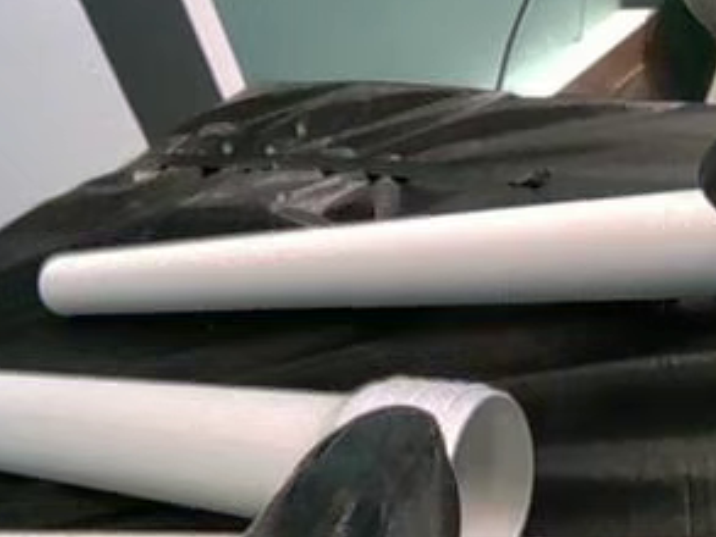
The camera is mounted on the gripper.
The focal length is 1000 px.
Can you tell how far the spot at pixel (365, 264) is from the camera (centimeters)? Roughly is fine. Don't use digits. -> thirty-four centimetres
What depth would a depth sensor at the camera report for the spot at pixel (206, 299) (centimeters)? Roughly is fine. Don't use digits. -> thirty-nine centimetres
What's the distance from my viewpoint to the spot at pixel (670, 328) (centimeters)? Roughly is fine. Don't use digits. -> thirty centimetres
Is the spot at pixel (414, 142) further back in the scene than the spot at pixel (553, 191)? Return a boolean. -> true
I'd like to know the distance between the spot at pixel (670, 328) and the spot at pixel (414, 142). (in centimeters) Roughly is fine. Don't use digits. -> eighteen centimetres
Please estimate how far the spot at pixel (553, 191) lies from the spot at pixel (365, 264). (in centimeters) Roughly is fine. Don't use digits. -> eight centimetres
